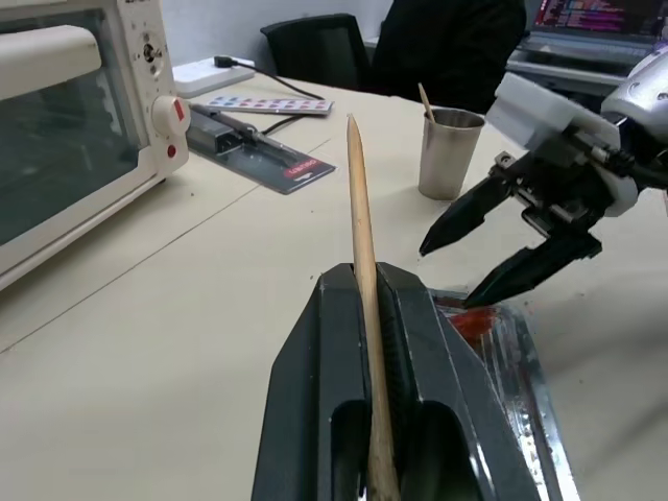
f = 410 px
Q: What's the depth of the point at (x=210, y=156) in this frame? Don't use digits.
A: Fifty-one centimetres
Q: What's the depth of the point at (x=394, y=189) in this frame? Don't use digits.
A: Forty-seven centimetres
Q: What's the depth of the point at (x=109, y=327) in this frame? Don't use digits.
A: Twenty-eight centimetres
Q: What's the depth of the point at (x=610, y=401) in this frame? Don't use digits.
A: Twenty-five centimetres
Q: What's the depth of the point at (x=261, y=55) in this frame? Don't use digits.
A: Eighty-seven centimetres
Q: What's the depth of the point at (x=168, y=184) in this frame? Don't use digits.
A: Forty-six centimetres
